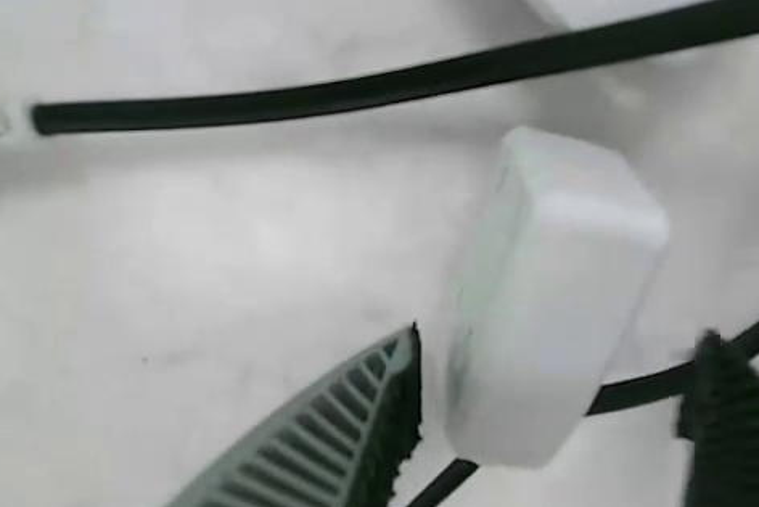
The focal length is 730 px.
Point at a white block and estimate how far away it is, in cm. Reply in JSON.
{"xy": [560, 237], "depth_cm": 8.9}
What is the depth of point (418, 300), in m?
0.12
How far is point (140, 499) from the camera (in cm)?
14.1
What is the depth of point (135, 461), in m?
0.14
